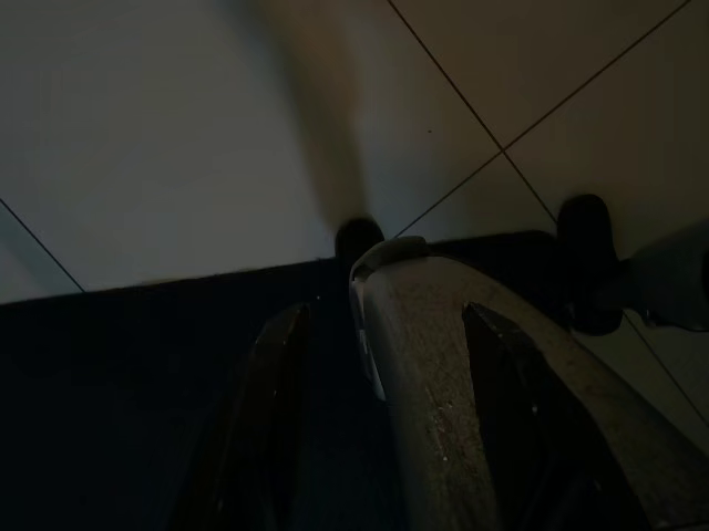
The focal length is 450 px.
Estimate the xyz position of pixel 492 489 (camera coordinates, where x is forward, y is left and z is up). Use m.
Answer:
(0.096, -0.030, -0.049)

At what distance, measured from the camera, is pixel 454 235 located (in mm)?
590

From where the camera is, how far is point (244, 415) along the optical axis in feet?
0.232

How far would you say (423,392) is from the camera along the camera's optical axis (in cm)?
12.0

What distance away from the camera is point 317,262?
0.574 m

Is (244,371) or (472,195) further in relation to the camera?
(472,195)

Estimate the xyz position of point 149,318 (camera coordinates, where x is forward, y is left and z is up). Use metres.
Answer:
(0.582, 0.271, -0.069)

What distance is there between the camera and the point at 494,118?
1.836 ft

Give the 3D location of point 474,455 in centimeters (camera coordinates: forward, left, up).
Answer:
(10.0, -2.7, -4.3)

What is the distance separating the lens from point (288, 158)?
56.6cm

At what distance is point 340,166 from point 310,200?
0.059m

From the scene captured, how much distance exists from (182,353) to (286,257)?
0.621 ft

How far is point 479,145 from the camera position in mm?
567

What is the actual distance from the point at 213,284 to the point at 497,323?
0.527 m

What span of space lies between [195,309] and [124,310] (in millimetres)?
94

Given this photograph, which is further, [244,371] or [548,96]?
[548,96]

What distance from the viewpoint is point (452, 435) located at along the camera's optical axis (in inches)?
4.13

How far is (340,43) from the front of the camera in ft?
1.757

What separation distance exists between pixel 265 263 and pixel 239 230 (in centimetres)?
5.5

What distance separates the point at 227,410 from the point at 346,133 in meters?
0.523

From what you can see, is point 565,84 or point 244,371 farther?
point 565,84
